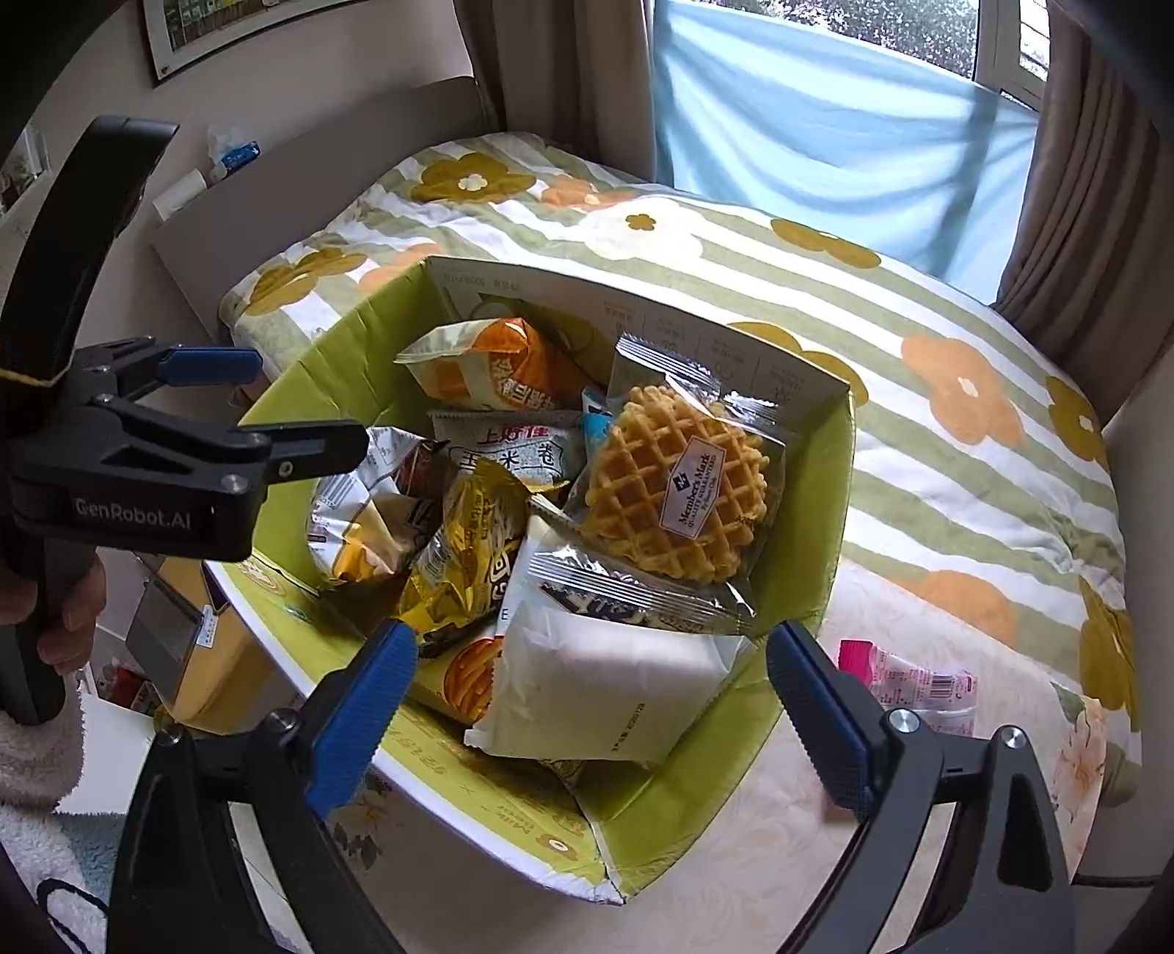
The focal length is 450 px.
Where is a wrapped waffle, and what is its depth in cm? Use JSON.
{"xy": [676, 483], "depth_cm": 19.0}
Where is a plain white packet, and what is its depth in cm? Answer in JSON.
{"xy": [608, 690], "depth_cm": 16.1}
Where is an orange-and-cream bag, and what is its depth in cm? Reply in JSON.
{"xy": [491, 366], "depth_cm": 23.6}
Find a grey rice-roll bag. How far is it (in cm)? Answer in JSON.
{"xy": [513, 452], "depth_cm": 26.0}
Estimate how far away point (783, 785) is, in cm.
20.8
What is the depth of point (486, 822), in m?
0.12
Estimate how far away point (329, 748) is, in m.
0.06
